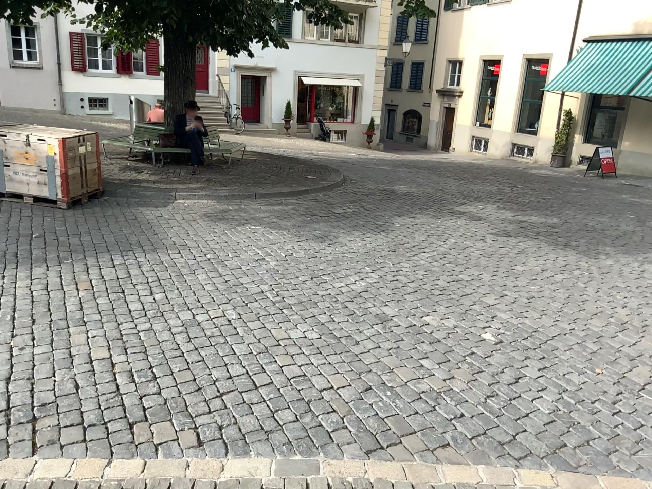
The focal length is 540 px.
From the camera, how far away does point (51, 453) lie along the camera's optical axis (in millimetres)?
2902

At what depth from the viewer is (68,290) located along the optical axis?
490cm

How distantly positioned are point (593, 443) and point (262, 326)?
253 cm

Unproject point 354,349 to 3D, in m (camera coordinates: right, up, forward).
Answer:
(0.26, -0.82, 4.25)

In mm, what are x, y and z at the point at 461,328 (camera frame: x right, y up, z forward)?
(1216, -726, 4703)

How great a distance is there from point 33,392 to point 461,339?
3182 millimetres

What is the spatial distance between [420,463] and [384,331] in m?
1.60

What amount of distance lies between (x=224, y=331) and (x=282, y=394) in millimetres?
997

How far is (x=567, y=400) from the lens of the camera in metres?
3.77

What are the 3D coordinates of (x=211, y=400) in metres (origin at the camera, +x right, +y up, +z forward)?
(-0.70, -1.00, 3.50)

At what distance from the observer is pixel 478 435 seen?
11.0 ft

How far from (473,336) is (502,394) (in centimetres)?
85

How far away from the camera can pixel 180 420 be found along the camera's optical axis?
3279 millimetres

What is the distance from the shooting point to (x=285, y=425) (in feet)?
10.8

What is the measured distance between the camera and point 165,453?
3.00m

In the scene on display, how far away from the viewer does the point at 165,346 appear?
4086 millimetres

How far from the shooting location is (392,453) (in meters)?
3.13
